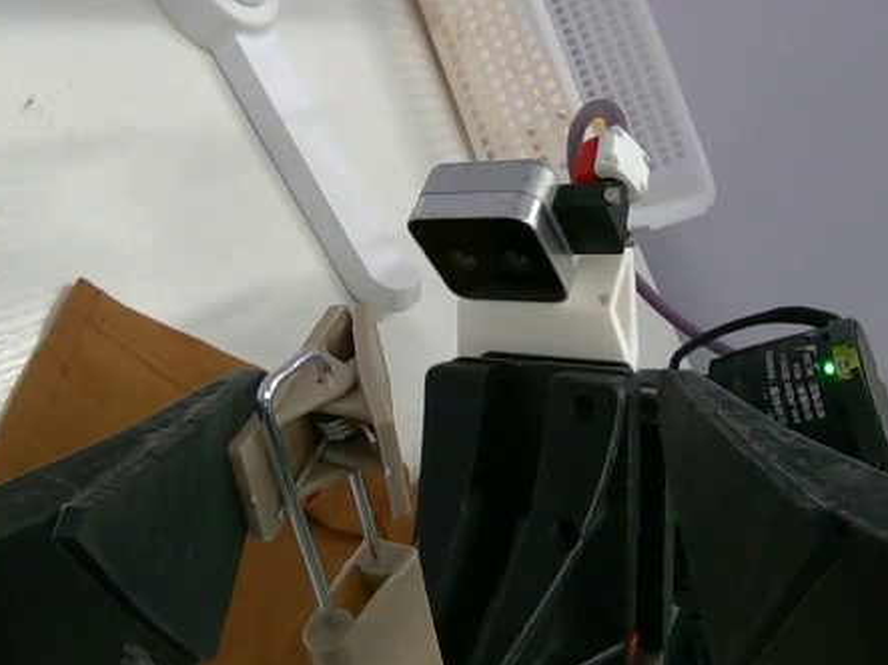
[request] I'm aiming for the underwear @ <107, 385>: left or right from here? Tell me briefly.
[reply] The underwear @ <107, 385>? left.
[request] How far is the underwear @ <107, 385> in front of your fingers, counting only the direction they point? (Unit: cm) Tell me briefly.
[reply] Around 7.5 centimetres forward.
